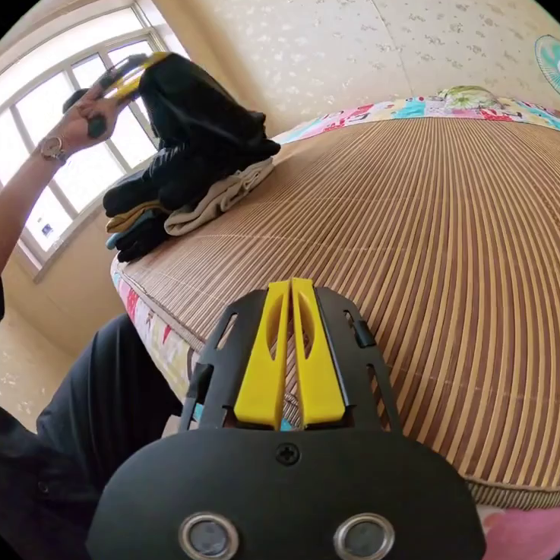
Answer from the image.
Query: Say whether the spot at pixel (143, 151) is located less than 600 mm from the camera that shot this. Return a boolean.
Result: false
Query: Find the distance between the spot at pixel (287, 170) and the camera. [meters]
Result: The camera sees the spot at pixel (287, 170) at a depth of 0.455 m.
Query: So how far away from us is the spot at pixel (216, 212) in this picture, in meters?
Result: The distance from the camera to the spot at pixel (216, 212) is 0.435 m.
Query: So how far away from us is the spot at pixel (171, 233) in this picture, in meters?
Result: The camera sees the spot at pixel (171, 233) at a depth of 0.463 m.
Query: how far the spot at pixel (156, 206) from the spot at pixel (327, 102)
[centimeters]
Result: The spot at pixel (156, 206) and the spot at pixel (327, 102) sit about 143.9 cm from each other.
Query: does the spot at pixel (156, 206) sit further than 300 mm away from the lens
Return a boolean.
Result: true
